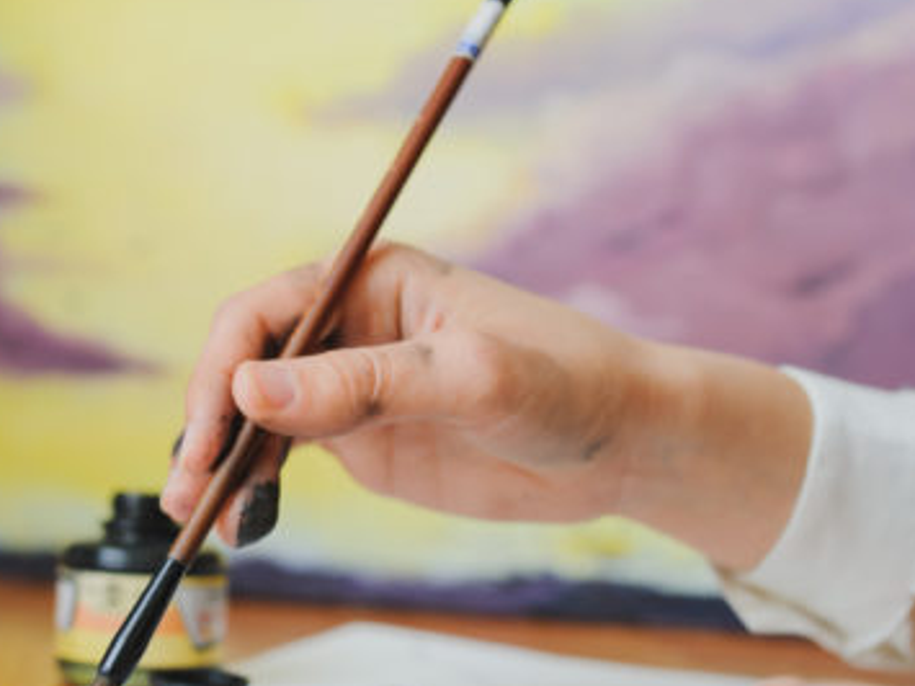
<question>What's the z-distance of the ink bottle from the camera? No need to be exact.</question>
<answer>0.61 meters</answer>
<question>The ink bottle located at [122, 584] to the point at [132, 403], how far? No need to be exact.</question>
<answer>0.26 meters</answer>
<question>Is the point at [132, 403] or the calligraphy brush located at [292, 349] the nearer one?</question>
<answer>the calligraphy brush located at [292, 349]</answer>
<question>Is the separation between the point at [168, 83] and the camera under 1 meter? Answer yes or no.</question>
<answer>yes</answer>
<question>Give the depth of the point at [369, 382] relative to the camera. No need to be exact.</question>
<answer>0.52 meters</answer>
